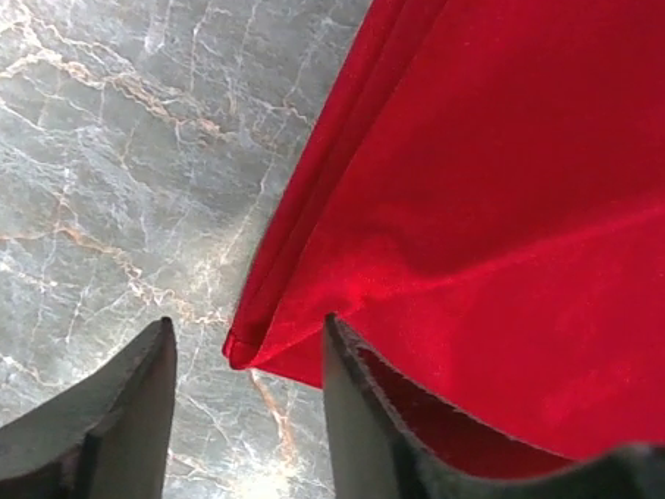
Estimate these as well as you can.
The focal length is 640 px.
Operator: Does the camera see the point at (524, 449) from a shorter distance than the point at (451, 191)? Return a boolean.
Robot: True
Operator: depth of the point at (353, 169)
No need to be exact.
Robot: 16 centimeters
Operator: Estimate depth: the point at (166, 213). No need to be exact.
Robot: 17 centimeters
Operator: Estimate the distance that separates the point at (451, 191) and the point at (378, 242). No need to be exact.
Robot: 2 centimeters
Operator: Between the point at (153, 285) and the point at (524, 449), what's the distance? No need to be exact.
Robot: 13 centimeters
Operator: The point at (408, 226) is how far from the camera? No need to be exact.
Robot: 17 centimeters
